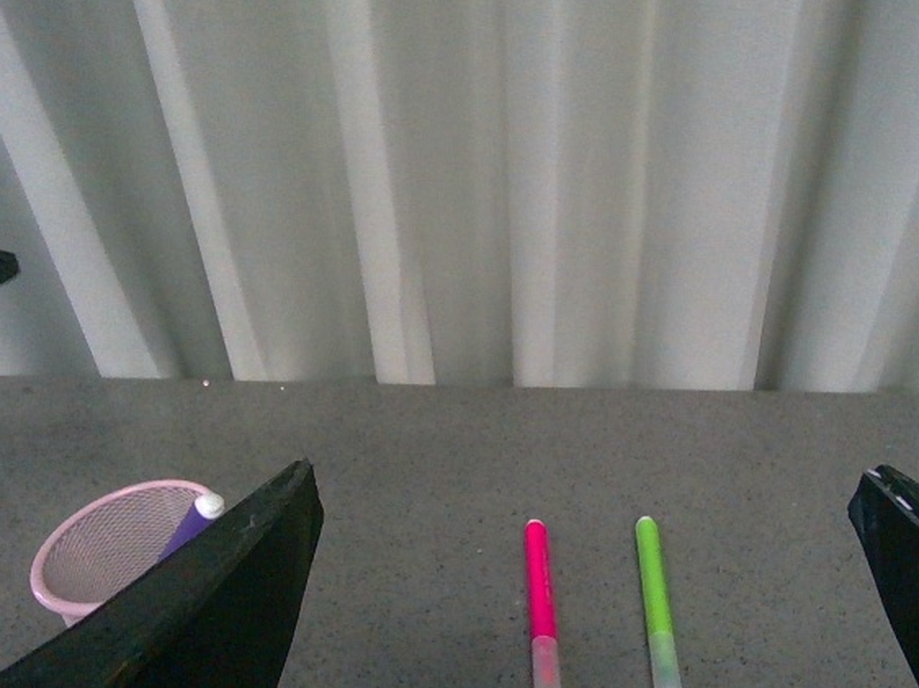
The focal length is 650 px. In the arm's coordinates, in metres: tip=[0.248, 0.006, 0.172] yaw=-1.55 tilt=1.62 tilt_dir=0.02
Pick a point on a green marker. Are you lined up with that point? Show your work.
Green marker: pixel (648, 543)
Where the gripper would land if lowered vertically: below the image
Gap right in the image ≈ 0.071 m
Gap up in the image ≈ 0.263 m
Image right, in the arm's axes = (cos(yaw), sin(yaw)) = (cos(-1.55), sin(-1.55)) = (0.021, -1.000)
Image up, in the arm's axes = (-sin(yaw), cos(yaw)) = (1.000, 0.021)
Move = gap right * image right + gap up * image up = 0.071 * (0.021, -1.000) + 0.263 * (1.000, 0.021) = (0.264, -0.065) m
Target = tip + move = (0.248, 0.006) + (0.264, -0.065) = (0.512, -0.059) m
Distance to move = sqrt(0.264^2 + (-0.065)^2) = 0.272 m
Lined up (within 0.02 m)? 0.272 >= 0.02, so no
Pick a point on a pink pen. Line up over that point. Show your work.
Pink pen: pixel (535, 535)
Where the gripper would land if lowered vertically: below the image
Gap right in the image ≈ -0.008 m
Gap up in the image ≈ 0.270 m
Image right, in the arm's axes = (cos(yaw), sin(yaw)) = (cos(-1.55), sin(-1.55)) = (0.021, -1.000)
Image up, in the arm's axes = (-sin(yaw), cos(yaw)) = (1.000, 0.021)
Move = gap right * image right + gap up * image up = -0.008 * (0.021, -1.000) + 0.270 * (1.000, 0.021) = (0.270, 0.014) m
Target = tip + move = (0.248, 0.006) + (0.270, 0.014) = (0.518, 0.020) m
Distance to move = sqrt(0.270^2 + 0.014^2) = 0.270 m
Lined up already (within 0.02 m)? 0.270 >= 0.02, so no
